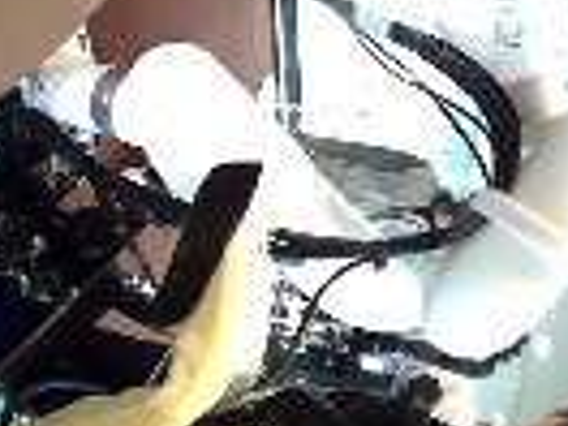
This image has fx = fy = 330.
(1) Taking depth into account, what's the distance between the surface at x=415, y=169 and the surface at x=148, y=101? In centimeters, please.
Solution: 116.5 centimetres
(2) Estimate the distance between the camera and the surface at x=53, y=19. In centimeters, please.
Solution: 29.0 centimetres
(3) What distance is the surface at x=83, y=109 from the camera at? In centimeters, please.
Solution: 36.3 centimetres
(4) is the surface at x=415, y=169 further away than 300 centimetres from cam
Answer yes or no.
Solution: no
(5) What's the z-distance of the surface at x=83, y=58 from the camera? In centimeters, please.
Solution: 42.0 centimetres
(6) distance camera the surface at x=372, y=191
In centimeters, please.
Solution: 130.2 centimetres
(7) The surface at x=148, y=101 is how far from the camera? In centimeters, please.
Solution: 29.8 centimetres
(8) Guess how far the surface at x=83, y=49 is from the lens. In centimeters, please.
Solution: 41.7 centimetres
